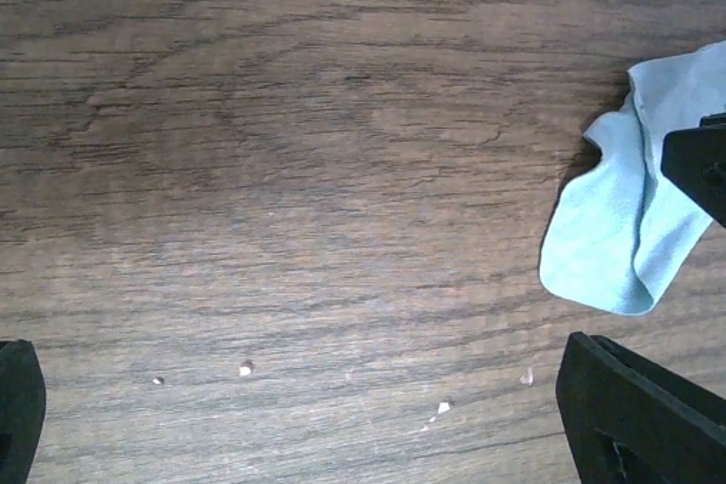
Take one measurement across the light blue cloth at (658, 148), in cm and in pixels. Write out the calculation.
Real size ≈ 10.1 cm
Edges: (597, 307), (695, 53)
Size in the image = √((695 − 597)² + (307 − 53)²) = 272 px
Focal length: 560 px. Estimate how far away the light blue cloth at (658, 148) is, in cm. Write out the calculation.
Depth = focal length × real size ÷ size in the image = 560 × 10.1 ÷ 272 = 20.8 cm
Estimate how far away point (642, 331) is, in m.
0.207
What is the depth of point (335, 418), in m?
0.168
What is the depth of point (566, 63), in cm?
19.1
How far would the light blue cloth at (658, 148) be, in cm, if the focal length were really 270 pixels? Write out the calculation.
Depth = focal length × real size ÷ size in the image = 270 × 10.1 ÷ 272 = 10.0 cm
